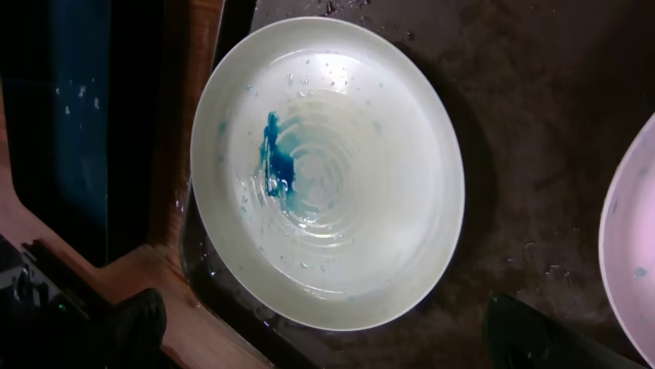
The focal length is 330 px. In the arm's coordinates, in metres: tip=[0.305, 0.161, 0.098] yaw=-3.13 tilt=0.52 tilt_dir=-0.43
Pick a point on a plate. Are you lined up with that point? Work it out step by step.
Plate: at (329, 173)
Where the gripper would land: (411, 211)
Error right in the picture ≈ -0.053 m
Error up in the picture ≈ 0.017 m
Picture right, in the arm's axes = (cos(yaw), sin(yaw)) = (cos(-3.13), sin(-3.13)) = (-1.000, -0.012)
Picture up, in the arm's axes = (-sin(yaw), cos(yaw)) = (0.012, -1.000)
Move = error right × picture right + error up × picture up = -0.053 × (-1.000, -0.012) + 0.017 × (0.012, -1.000) = (0.053, -0.016) m
New position = tip + move = (0.305, 0.161) + (0.053, -0.016) = (0.358, 0.145) m
Length of the move = √(0.053² + (-0.016)²) = 0.055 m
Lined up (within 0.02 m)? 0.055 ≥ 0.02, so no
